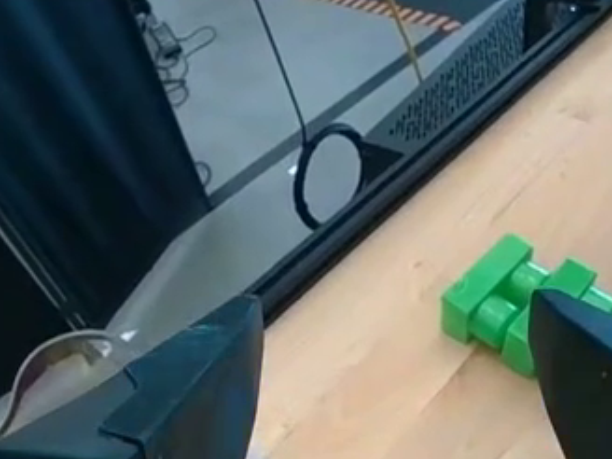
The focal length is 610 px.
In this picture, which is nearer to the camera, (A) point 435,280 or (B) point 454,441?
(B) point 454,441

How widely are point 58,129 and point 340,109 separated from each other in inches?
42.09

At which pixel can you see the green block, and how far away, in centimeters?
(510,297), 33.9 centimeters

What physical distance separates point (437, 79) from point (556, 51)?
0.547m

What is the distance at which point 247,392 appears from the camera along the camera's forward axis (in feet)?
0.314

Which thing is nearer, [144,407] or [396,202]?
[144,407]

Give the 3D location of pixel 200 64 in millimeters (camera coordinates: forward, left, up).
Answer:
(2690, 462, 730)

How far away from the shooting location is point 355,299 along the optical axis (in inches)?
15.43

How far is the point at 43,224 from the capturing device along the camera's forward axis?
1361mm

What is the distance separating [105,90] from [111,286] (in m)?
0.492

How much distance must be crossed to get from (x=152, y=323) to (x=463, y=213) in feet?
4.190

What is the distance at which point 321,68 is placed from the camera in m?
2.432

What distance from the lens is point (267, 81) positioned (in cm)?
244.8

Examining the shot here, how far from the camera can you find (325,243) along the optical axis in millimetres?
412

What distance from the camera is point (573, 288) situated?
32.3 cm

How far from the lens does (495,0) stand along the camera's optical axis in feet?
8.320

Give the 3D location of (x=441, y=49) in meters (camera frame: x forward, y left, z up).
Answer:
(2.319, -0.527, 0.700)

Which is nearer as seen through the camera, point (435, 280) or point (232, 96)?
point (435, 280)
